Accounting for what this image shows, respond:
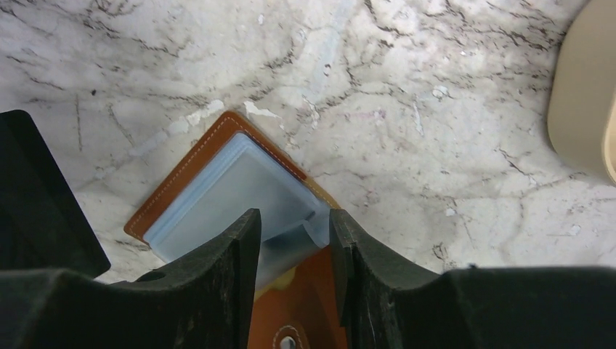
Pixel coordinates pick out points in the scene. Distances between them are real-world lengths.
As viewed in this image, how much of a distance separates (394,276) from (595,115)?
5.05 inches

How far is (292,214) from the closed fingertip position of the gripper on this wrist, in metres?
0.036

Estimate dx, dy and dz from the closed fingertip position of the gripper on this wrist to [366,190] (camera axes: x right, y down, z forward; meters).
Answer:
(0.040, -0.010, 0.038)

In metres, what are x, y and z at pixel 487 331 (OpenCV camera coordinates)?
(0.017, 0.015, 0.030)

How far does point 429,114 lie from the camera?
17.0cm

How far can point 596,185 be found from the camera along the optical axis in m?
0.186

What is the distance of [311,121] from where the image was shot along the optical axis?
0.172m

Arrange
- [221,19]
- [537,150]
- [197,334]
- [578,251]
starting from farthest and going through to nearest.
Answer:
[578,251] > [537,150] > [221,19] > [197,334]

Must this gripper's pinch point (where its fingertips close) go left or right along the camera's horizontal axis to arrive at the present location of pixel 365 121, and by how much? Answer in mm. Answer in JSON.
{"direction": "right", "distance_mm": 37}

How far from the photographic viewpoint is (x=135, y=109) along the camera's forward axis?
0.170 m

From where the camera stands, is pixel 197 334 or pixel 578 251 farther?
pixel 578 251

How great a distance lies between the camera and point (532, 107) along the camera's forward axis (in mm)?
169

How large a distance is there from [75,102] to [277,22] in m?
0.117

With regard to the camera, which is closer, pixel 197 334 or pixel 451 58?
pixel 197 334

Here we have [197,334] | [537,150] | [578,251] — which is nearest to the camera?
[197,334]

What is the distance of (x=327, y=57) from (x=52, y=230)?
0.141m

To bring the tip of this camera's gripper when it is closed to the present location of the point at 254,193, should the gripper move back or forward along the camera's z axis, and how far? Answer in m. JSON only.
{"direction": "forward", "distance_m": 0.033}

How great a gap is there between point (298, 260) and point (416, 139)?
3.71 inches

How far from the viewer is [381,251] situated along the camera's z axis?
9.3 centimetres

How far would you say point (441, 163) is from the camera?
0.181 meters

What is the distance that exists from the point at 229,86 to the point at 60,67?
88mm

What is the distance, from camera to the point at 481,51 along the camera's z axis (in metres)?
0.158

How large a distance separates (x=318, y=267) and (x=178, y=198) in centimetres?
9.3

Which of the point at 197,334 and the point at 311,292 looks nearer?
the point at 197,334

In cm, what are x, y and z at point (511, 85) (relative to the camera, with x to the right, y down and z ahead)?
(10.6, -4.8, 16.5)

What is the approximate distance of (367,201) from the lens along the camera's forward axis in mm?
190

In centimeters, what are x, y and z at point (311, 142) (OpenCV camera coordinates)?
(0.1, -1.9, 17.6)
